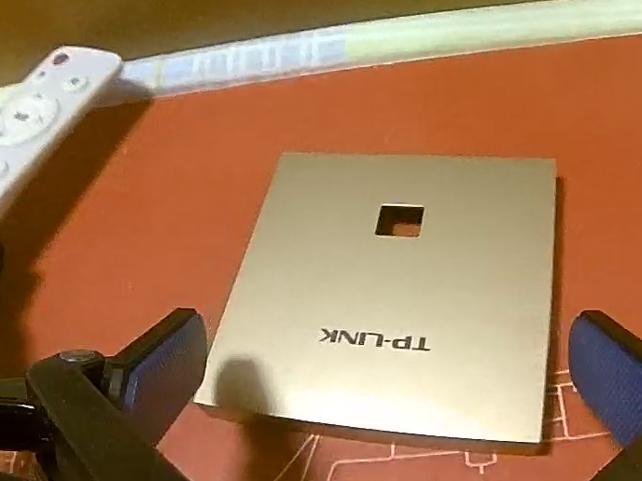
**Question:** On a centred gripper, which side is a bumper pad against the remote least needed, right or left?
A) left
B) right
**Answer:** B

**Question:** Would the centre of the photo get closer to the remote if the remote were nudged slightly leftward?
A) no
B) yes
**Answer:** A

